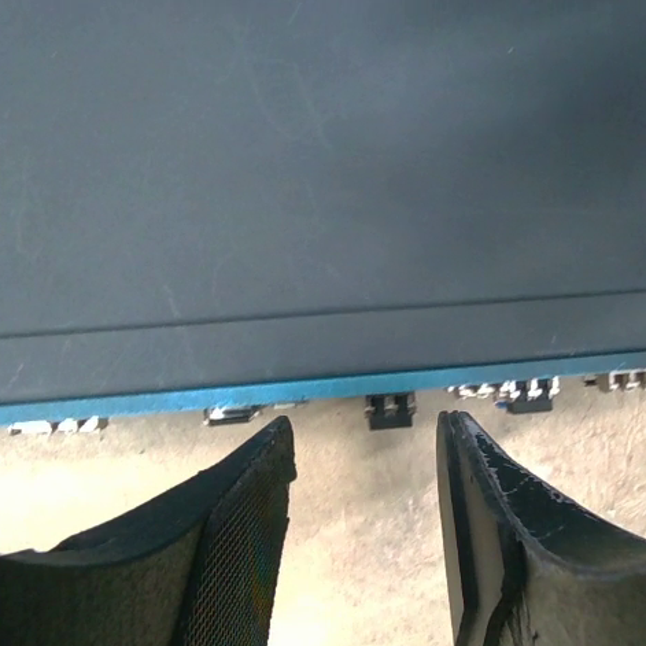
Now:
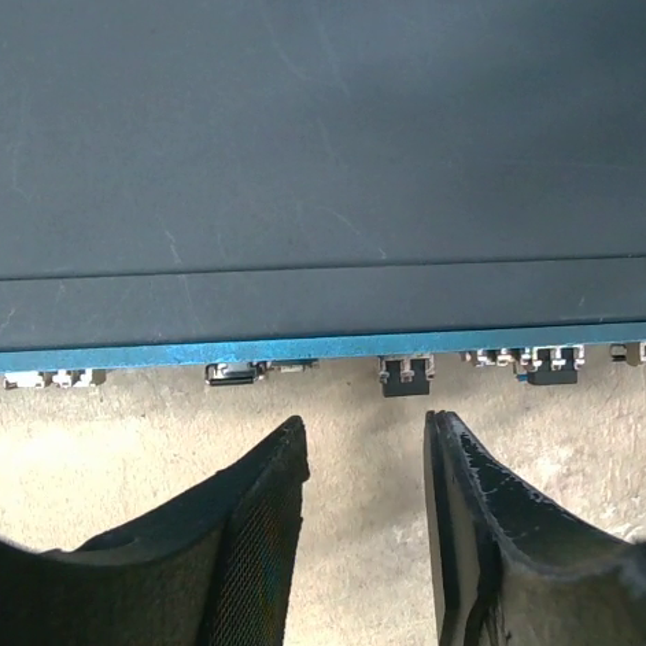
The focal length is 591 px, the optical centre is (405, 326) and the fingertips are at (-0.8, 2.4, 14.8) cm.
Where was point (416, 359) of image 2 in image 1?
[400, 395]
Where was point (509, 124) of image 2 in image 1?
[481, 175]
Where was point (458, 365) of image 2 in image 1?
[440, 396]
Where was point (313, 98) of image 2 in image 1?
[299, 156]
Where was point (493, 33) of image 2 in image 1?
[463, 91]
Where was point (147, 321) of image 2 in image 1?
[149, 371]
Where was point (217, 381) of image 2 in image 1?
[215, 422]
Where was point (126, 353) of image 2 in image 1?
[130, 401]
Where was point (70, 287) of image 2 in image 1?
[75, 342]
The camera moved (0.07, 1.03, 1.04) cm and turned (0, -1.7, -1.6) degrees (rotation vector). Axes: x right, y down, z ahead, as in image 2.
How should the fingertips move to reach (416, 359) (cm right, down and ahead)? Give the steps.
Match in image 1: (400, 395)
Lens distortion: small
Corrected for the turn = (400, 395) rotated by (0, 1.7, 1.6) degrees = (416, 395)
Disparity in y = 395 - 359 = 36 px
Pixels from centre = 395 - 326 = 69 px
Depth = (focal length · move down - pixels from centre · move ahead) / disparity = (591 · 1.03 - 69 · 1.04) / 36 = (608.73 - 71.76) / 36 = 536.97 / 36 = 14.9 cm
Right of the camera = (x - centre x) · depth / focal length = (416 - 405) · 14.9 / 591 = 0.3 cm
Down from the camera = (y - centre y) · depth / focal length = (359 - 326) · 14.9 / 591 = 0.8 cm
Offset = (right, down, depth) - fingertips = (0.3, 0.8, 14.9) - (-0.8, 2.4, 14.8) = (1.1, -1.6, 0.1) cm
Between the fingers? maybe
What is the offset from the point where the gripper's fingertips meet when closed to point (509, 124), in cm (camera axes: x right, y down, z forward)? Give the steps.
Match in image 1: (481, 175)
Lens distortion: small
Corrected for the turn = (481, 175) rotated by (0, 1.7, 1.6) degrees = (503, 177)
Disparity in y = 177 - 124 = 53 px
Pixels from centre = 177 - 326 = -149 px
Depth = (focal length · move down - pixels from centre · move ahead) / disparity = (591 · 1.03 - (-149) · 1.04) / 53 = (608.73 - (-154.96)) / 53 = 763.69 / 53 = 14.4 cm
Right of the camera = (x - centre x) · depth / focal length = (509 - 405) · 14.4 / 591 = 2.5 cm
Down from the camera = (y - centre y) · depth / focal length = (124 - 326) · 14.4 / 591 = -4.9 cm
Offset = (right, down, depth) - fingertips = (2.5, -4.9, 14.4) - (-0.8, 2.4, 14.8) = (3.3, -7.3, -0.4) cm
Between the fingers? no
